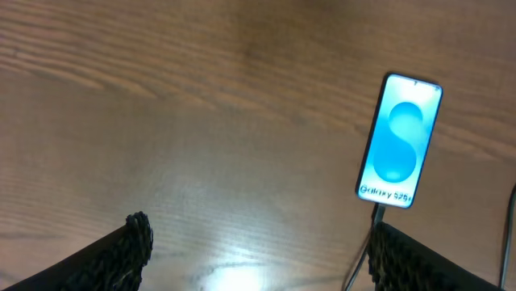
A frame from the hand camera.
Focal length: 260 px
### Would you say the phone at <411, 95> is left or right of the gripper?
Right

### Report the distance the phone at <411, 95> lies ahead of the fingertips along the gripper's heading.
24.1 cm

